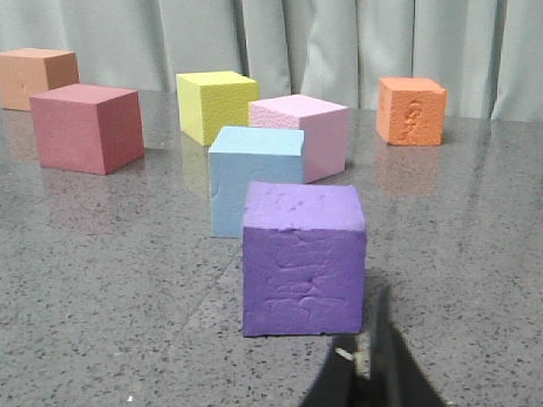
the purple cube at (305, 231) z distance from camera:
265 mm
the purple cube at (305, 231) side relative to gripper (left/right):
left
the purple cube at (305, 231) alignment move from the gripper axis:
28 mm left; 28 mm down
